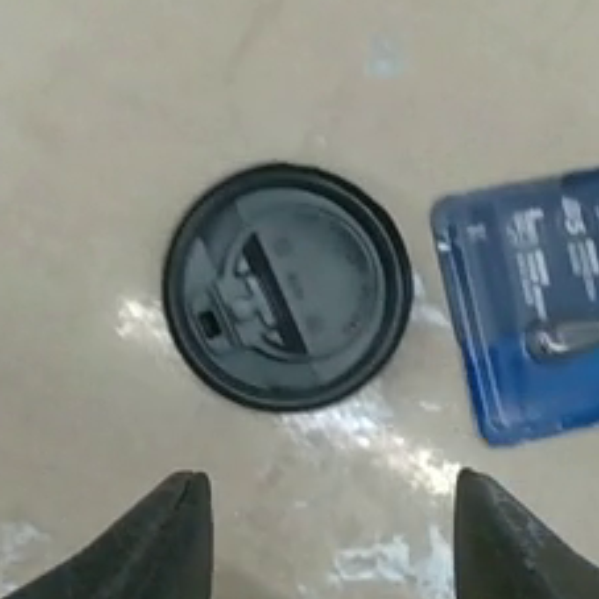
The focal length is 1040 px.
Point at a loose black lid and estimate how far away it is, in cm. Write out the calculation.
Pixel: (286, 288)
Opposite edges: (162, 287), (410, 287)
Size in the image = 410 - 162 = 248 px
Actual size ~ 9.3 cm
Distance = focal length * actual size / size in the image = 1040 * 9.3 / 248 = 39.0 cm
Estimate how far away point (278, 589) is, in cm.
40.9
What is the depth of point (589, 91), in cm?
43.3
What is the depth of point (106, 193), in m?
0.41
